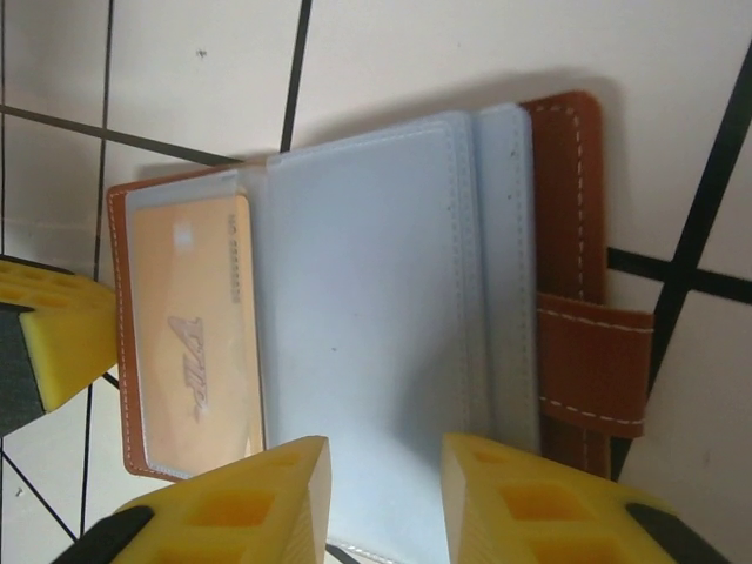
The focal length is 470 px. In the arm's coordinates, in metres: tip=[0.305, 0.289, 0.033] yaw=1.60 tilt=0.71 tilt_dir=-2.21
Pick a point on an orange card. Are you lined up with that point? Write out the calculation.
Orange card: pixel (194, 323)
Where the gripper would land, going straight down: (406, 445)
Gap right in the image ≈ -0.072 m
Gap up in the image ≈ 0.022 m
Image right, in the arm's axes = (cos(yaw), sin(yaw)) = (cos(1.60), sin(1.60)) = (-0.029, 1.000)
Image up, in the arm's axes = (-sin(yaw), cos(yaw)) = (-1.000, -0.029)
Move = gap right * image right + gap up * image up = -0.072 * (-0.029, 1.000) + 0.022 * (-1.000, -0.029) = (-0.020, -0.073) m
Goal = tip + move = (0.305, 0.289) + (-0.020, -0.073) = (0.285, 0.216) m
Distance to move = sqrt((-0.020)^2 + (-0.073)^2) = 0.076 m
Lined up (within 0.02 m)? 0.076 >= 0.02, so no
